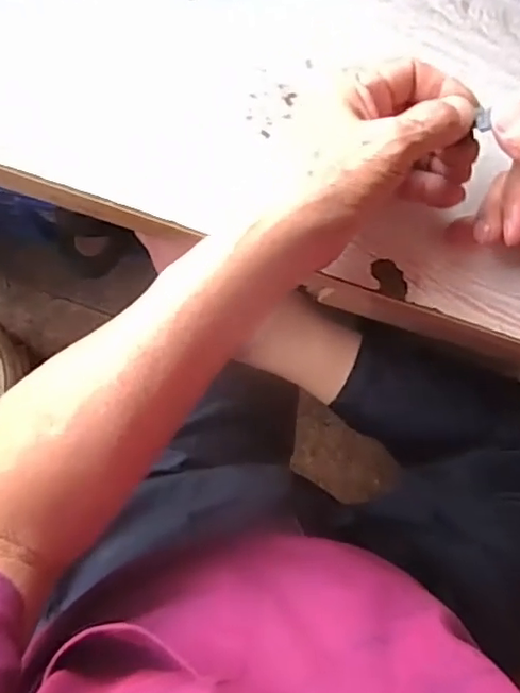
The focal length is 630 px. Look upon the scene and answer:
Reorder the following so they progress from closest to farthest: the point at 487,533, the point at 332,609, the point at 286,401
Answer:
1. the point at 332,609
2. the point at 487,533
3. the point at 286,401

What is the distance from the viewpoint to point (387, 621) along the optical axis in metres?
0.336

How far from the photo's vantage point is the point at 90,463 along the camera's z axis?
310 mm

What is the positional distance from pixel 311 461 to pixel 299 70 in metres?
0.376

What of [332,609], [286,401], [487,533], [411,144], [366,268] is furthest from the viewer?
[286,401]

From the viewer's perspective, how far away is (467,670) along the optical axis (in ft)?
1.057

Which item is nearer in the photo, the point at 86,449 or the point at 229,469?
the point at 86,449

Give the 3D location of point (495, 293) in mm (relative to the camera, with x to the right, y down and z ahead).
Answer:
(143, -33, 387)

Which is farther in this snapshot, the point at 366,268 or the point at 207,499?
the point at 207,499

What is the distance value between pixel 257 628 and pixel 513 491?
0.315m

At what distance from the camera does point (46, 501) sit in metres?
0.306

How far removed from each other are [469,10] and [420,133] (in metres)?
0.165

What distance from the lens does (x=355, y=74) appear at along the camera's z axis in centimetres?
30.9

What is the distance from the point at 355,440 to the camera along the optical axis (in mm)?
615

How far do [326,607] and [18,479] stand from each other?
0.560ft

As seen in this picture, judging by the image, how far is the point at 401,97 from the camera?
0.322 metres

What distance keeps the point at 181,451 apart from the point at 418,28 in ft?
1.155

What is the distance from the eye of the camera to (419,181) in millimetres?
348

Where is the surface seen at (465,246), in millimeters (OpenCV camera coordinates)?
(126, -62, 386)

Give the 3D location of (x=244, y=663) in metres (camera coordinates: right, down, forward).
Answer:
(-0.008, 0.150, 0.307)

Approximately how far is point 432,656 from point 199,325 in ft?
0.654

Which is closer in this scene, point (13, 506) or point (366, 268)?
point (13, 506)

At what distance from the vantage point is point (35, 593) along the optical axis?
31.1 cm
